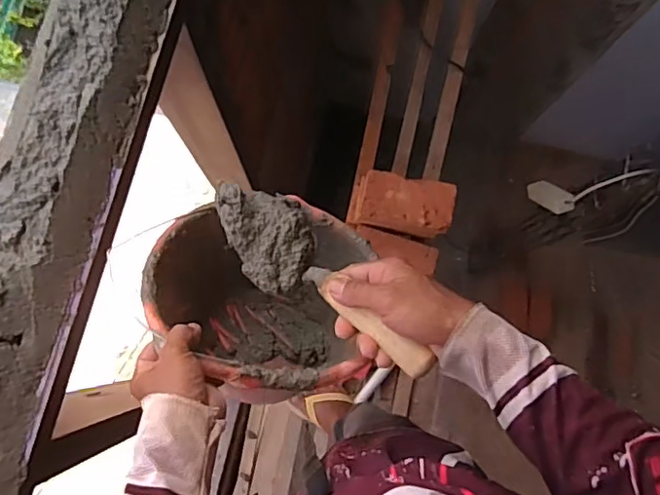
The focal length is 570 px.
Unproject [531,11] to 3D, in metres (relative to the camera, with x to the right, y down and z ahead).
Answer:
(0.701, -0.819, 1.970)

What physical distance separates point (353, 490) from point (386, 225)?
2.772 ft

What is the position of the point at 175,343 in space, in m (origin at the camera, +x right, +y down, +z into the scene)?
(-0.138, 0.086, 0.507)

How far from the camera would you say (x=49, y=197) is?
557 mm

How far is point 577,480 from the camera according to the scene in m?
0.399

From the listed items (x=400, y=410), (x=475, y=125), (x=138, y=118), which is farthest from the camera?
(x=475, y=125)

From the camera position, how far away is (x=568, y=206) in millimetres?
1551

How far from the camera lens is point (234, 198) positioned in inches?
21.31

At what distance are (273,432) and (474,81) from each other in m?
1.695

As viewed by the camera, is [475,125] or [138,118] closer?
[138,118]

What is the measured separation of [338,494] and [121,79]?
0.458 metres

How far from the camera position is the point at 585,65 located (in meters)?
2.177

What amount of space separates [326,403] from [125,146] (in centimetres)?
91.0

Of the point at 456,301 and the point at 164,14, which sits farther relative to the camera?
the point at 164,14

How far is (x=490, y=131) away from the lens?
2.577m

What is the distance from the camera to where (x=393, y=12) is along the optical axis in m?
1.451

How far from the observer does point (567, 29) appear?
2.022 m

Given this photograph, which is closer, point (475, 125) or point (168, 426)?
point (168, 426)

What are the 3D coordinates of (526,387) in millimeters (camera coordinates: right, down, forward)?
(146, 104, 423)

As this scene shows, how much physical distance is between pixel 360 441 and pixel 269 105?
0.990m

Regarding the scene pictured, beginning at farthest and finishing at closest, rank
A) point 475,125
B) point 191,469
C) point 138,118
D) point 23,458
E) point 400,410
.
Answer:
point 475,125
point 400,410
point 138,118
point 23,458
point 191,469

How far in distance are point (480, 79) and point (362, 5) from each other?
59.9 centimetres

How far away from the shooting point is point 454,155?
106.26 inches
